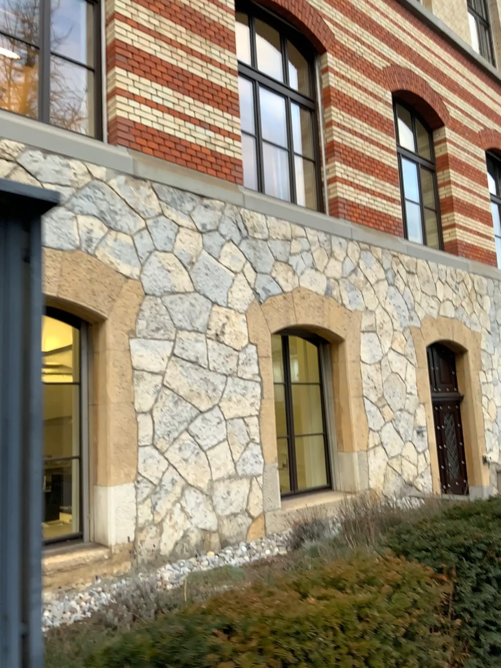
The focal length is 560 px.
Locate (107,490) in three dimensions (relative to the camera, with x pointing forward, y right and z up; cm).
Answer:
(459, -118, -135)

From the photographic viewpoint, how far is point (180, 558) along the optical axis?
460cm

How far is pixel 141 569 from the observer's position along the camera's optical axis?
448 centimetres

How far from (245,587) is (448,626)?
0.79 m

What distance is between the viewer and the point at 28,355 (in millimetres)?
1342

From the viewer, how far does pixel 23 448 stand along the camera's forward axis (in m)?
1.31

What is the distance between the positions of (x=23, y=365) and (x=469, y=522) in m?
2.00

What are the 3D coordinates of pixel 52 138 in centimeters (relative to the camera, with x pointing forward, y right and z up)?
(461, -163, 156)

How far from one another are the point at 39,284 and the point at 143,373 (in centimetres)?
348

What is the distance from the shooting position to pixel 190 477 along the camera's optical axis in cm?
496

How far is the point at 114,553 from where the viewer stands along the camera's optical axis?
4.44 metres

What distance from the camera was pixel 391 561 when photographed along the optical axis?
206 centimetres

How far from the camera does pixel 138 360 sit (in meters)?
4.79

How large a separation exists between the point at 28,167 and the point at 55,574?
3.13 meters

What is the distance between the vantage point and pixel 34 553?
1.31 m

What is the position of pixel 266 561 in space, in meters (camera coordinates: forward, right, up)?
(2.83, 0.09, -1.19)

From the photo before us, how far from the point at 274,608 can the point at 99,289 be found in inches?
139
